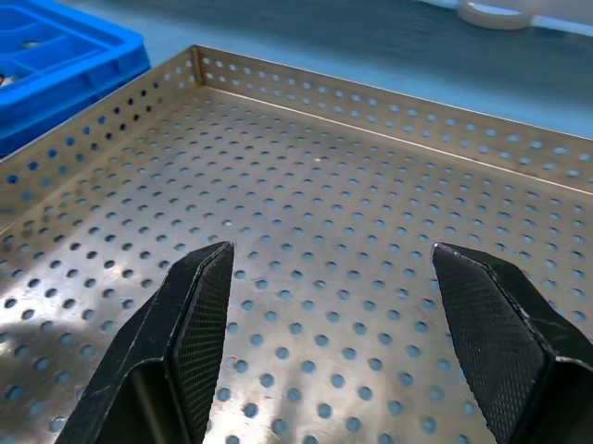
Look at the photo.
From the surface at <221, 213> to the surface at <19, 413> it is 0.14 m.
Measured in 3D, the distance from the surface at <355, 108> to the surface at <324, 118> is 0.03 m.
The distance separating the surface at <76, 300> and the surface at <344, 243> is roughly 0.16 m.
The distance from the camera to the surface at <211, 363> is 0.08 m.
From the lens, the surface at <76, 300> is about 0.20 m away.
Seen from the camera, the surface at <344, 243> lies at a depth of 0.22 m.
